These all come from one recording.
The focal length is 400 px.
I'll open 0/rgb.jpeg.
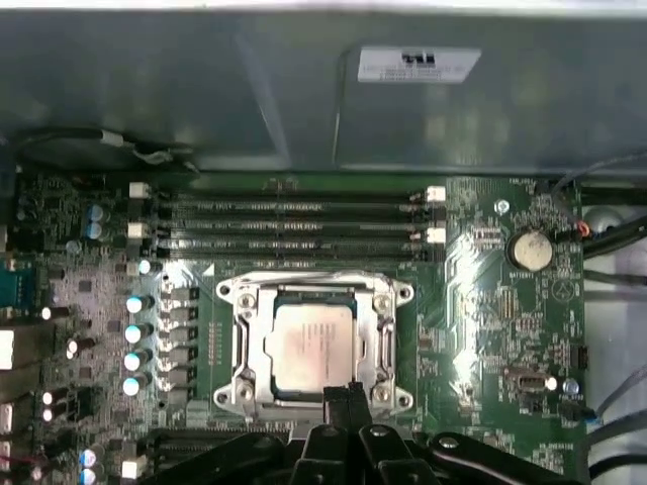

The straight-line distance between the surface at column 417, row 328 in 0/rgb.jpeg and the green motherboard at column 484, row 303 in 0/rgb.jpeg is four centimetres.
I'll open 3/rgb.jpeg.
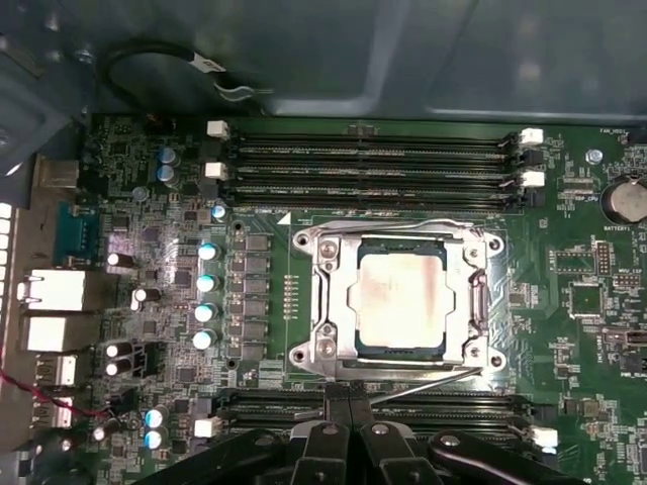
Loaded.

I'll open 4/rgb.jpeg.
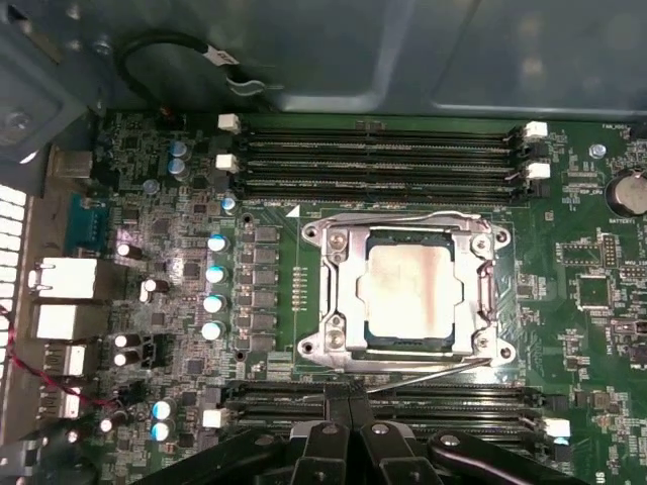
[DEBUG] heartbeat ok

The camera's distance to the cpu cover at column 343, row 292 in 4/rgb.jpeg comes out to nineteen centimetres.
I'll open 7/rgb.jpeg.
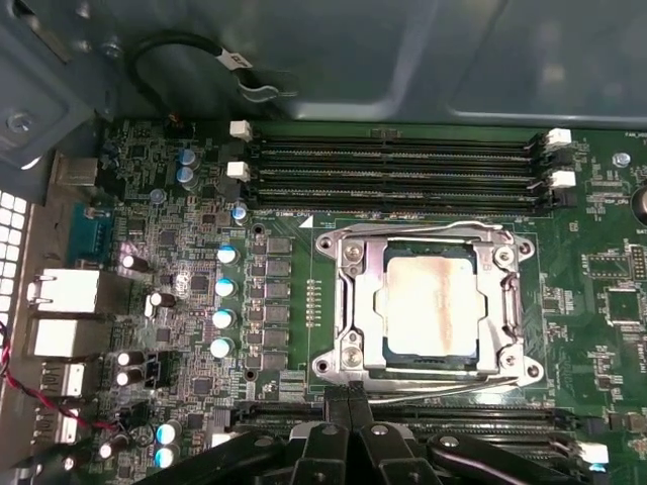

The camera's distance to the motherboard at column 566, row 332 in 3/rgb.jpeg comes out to nineteen centimetres.
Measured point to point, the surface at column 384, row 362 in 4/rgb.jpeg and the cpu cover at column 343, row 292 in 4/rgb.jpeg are four centimetres apart.
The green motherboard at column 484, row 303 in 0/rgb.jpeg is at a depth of twenty-one centimetres.
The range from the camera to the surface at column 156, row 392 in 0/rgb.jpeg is twenty-one centimetres.
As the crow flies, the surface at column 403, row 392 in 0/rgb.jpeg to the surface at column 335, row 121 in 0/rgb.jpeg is fourteen centimetres.
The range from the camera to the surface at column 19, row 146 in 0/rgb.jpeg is sixteen centimetres.
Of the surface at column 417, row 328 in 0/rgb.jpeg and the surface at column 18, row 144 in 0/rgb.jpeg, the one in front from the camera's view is the surface at column 18, row 144 in 0/rgb.jpeg.
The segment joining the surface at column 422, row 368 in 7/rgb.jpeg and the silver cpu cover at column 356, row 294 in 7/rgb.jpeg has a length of four centimetres.
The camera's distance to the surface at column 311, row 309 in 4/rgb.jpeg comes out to nineteen centimetres.
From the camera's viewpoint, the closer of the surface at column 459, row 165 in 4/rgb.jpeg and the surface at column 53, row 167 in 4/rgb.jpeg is the surface at column 53, row 167 in 4/rgb.jpeg.
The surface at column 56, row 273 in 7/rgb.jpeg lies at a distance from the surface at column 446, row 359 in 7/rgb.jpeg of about sixteen centimetres.
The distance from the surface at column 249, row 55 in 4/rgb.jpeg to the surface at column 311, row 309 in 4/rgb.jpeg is twelve centimetres.
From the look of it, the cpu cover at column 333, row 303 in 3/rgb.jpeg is nineteen centimetres from the camera.
